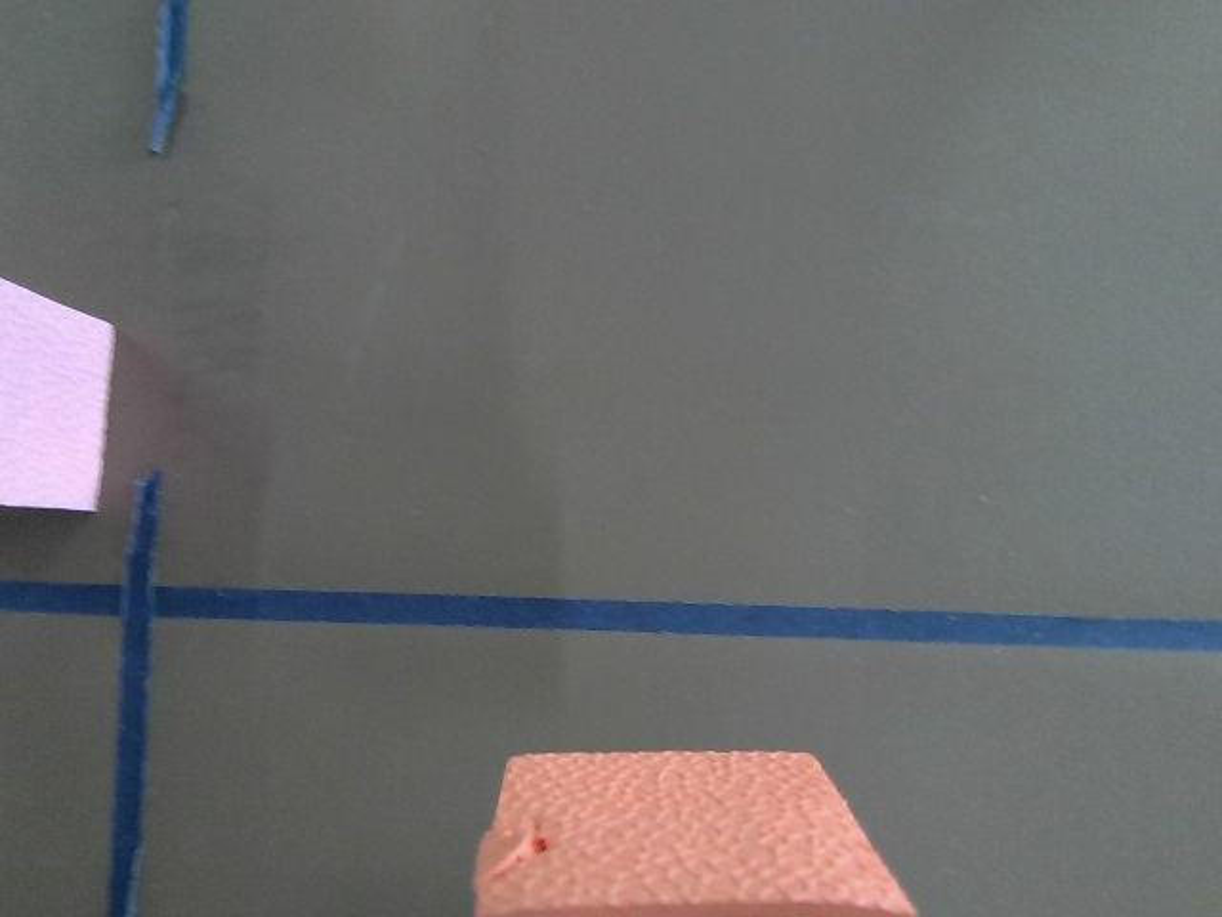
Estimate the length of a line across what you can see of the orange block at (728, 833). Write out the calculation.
True size: about 4.8 cm
Edges: (485, 833), (865, 833)
Size in pixels = 865 - 485 = 380 px
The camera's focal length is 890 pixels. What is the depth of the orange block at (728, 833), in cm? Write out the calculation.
Distance from the camera = focal length * true size / size in pixels = 890 * 4.8 / 380 = 11.2 cm
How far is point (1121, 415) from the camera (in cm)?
27.8
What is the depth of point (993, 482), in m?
0.276
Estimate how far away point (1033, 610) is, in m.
0.273
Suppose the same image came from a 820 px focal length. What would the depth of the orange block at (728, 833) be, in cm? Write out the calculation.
Distance from the camera = focal length * true size / size in pixels = 820 * 4.8 / 380 = 10.4 cm
